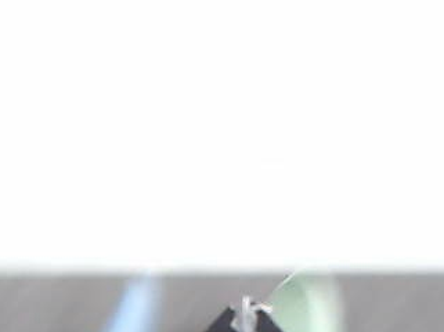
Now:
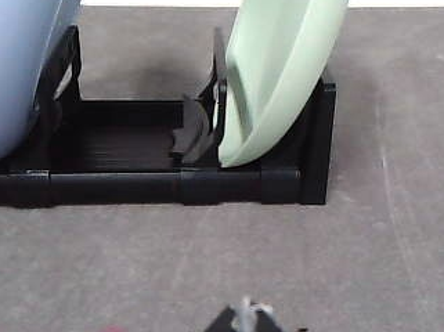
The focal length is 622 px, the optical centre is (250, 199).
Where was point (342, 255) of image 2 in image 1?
out of view
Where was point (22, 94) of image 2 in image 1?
out of view
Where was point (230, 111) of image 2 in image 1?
out of view
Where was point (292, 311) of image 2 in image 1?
out of view
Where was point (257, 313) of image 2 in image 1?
on the gripper
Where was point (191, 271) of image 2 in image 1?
out of view
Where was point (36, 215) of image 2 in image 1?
out of view
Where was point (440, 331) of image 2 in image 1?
out of view
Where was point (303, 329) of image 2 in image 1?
out of view
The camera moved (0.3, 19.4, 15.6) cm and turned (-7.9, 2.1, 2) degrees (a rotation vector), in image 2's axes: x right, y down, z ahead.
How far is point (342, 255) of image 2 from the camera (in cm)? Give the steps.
Match in image 1: out of view, so can't triangulate
Depth: about 34.7 cm
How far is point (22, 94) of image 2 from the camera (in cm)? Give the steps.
Match in image 1: out of view, so can't triangulate
Depth: about 32.1 cm
